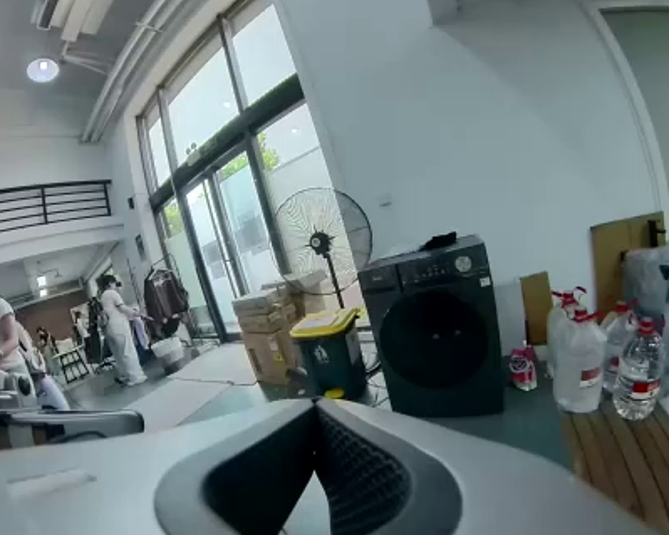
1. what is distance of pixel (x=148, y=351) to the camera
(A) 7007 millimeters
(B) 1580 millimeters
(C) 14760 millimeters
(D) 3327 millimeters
D
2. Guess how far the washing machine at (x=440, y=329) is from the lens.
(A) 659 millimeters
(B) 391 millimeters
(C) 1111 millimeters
C
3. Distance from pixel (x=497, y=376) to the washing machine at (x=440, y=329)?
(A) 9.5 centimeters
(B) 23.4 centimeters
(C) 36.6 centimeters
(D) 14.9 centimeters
C
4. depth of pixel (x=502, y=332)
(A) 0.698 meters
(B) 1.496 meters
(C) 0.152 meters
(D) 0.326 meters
B
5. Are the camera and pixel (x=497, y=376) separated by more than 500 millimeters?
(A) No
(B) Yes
B
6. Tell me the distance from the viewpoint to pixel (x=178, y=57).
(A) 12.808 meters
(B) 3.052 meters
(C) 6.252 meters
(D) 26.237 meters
B
